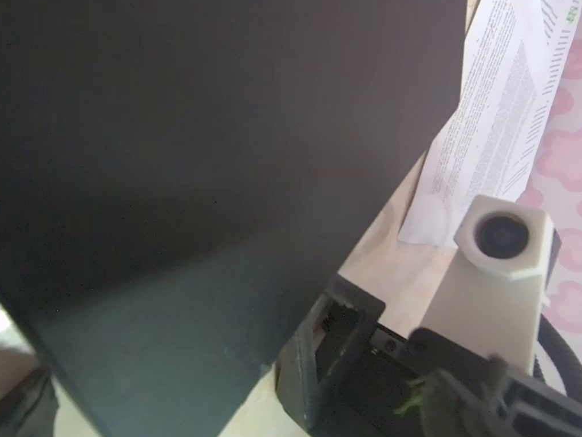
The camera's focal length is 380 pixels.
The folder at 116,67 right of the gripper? no
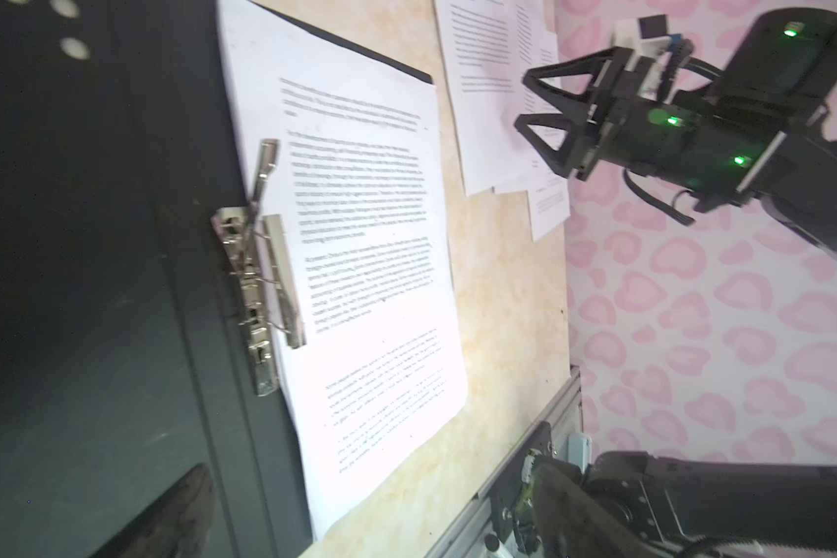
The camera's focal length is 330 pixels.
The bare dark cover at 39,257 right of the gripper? no
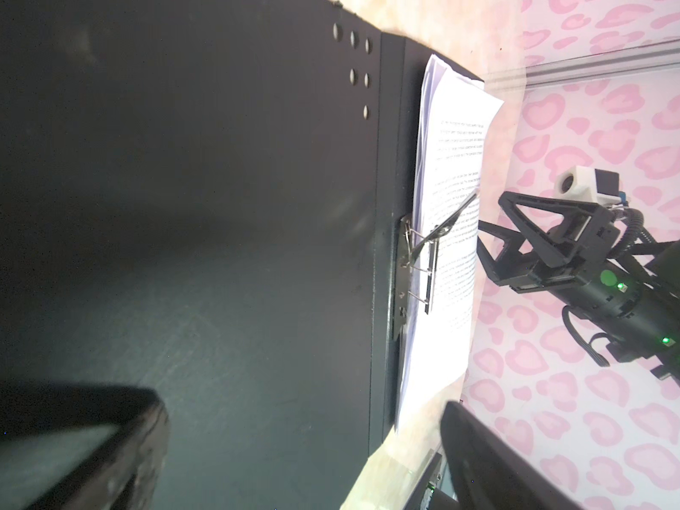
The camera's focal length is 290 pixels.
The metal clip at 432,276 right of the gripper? yes
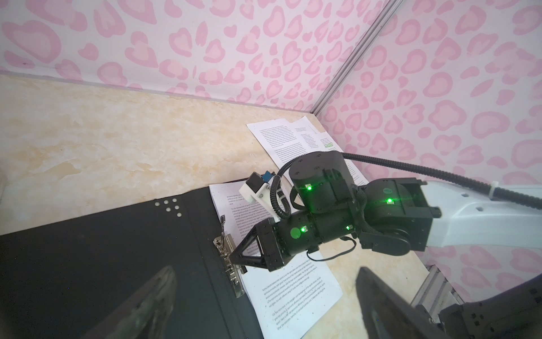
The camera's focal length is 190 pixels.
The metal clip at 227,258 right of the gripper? no
